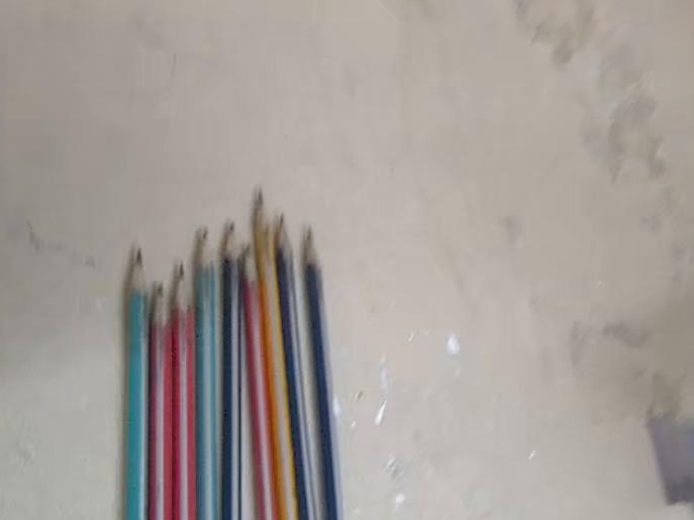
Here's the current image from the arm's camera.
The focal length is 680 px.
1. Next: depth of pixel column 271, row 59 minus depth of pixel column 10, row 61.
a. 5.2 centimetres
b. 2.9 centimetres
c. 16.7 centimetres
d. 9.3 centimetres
a
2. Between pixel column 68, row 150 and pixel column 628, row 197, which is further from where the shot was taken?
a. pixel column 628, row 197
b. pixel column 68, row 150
a
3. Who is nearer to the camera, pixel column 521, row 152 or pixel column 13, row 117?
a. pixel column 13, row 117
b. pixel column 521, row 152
a
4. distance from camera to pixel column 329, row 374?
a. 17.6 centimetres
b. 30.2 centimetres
b
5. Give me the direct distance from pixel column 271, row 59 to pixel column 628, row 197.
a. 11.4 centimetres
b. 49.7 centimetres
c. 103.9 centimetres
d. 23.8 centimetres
d
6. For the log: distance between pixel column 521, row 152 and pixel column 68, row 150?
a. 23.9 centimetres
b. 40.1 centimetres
a
